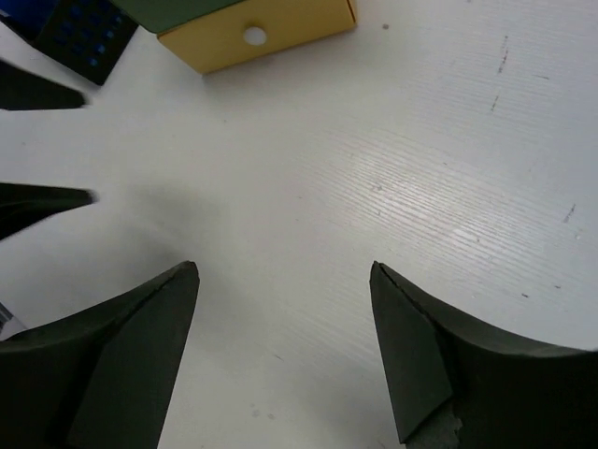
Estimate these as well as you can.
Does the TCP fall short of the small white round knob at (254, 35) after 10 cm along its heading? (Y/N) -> Y
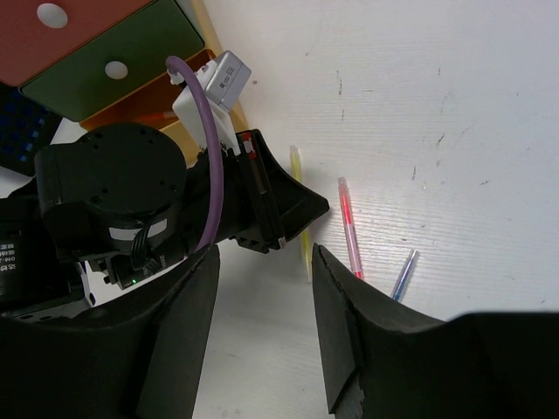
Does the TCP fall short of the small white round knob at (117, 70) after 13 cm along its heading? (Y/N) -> Y
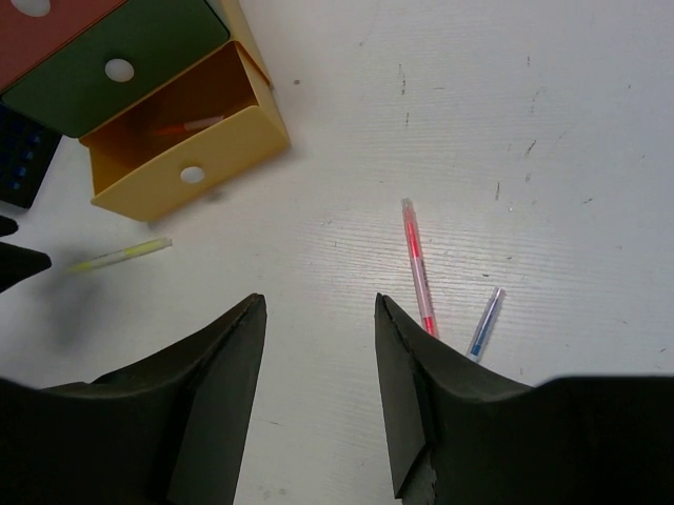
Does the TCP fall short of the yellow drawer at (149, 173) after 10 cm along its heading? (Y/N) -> Y
